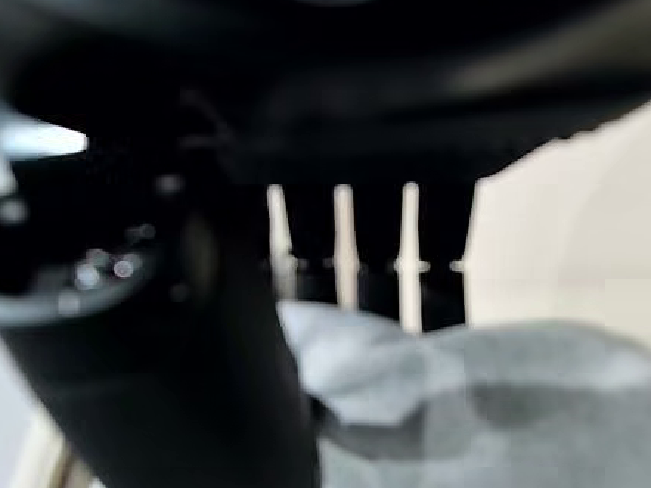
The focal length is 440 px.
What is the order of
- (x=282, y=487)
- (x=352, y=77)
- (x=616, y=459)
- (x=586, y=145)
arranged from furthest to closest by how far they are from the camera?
1. (x=586, y=145)
2. (x=616, y=459)
3. (x=282, y=487)
4. (x=352, y=77)

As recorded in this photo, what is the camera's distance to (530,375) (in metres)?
0.108

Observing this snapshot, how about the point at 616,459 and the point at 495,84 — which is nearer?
the point at 495,84

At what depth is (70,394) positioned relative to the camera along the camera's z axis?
2.18 inches

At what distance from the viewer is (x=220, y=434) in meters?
0.062

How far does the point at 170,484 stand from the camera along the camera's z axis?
2.51 inches

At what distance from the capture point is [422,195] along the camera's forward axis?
12.1cm

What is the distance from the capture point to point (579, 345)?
11.3cm

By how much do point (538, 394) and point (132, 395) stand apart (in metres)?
0.095

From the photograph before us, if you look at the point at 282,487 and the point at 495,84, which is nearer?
the point at 495,84

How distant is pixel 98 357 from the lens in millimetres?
52

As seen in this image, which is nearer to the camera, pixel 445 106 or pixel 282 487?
pixel 445 106

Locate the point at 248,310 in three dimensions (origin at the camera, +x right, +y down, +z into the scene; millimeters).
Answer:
(-10, 9, 62)

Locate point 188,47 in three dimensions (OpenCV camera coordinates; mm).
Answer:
(-13, -19, 47)

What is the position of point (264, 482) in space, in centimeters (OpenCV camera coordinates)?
(-1.0, 3.8, 7.0)

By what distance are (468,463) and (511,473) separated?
1.1 cm

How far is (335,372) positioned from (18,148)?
81mm

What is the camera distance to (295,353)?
0.117 m

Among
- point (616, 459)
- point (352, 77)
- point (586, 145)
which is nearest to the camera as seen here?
point (352, 77)

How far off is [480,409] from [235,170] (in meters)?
0.084

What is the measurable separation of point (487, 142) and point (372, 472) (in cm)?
8.6

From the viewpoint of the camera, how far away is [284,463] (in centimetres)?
7.1

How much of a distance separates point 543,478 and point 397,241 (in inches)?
2.74
